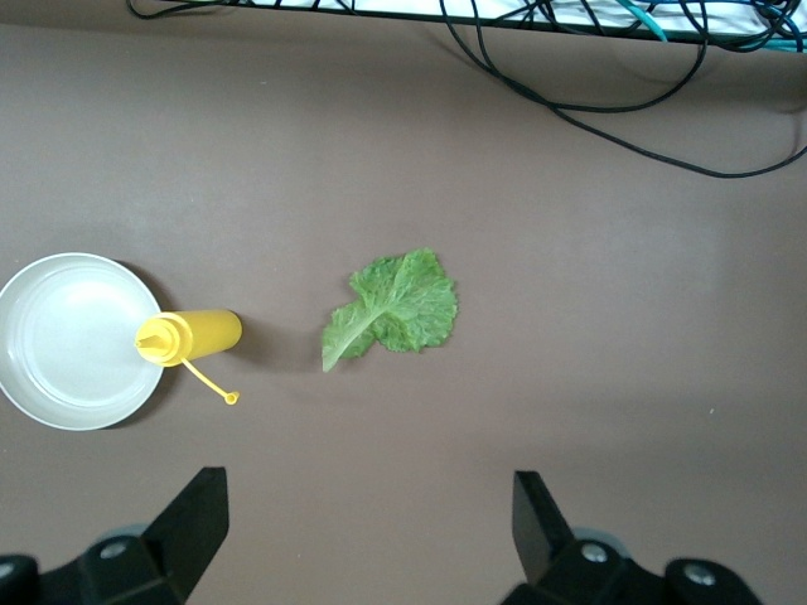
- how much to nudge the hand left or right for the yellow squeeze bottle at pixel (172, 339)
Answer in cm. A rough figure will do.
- 19 centimeters left
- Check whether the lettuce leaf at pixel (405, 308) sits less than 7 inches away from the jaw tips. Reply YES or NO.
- NO
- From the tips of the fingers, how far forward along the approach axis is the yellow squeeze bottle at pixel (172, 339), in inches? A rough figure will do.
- 10 inches
